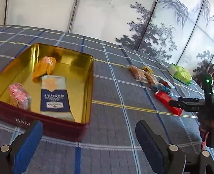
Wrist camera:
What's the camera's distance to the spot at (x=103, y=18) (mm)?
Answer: 753 mm
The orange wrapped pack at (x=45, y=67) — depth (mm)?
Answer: 272 mm
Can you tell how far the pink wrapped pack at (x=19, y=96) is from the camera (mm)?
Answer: 178 mm
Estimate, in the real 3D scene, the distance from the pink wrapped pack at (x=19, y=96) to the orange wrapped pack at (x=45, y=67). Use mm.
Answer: 113 mm
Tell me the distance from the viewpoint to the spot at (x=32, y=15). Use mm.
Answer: 650 mm
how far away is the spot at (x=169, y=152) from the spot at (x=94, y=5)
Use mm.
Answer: 840 mm
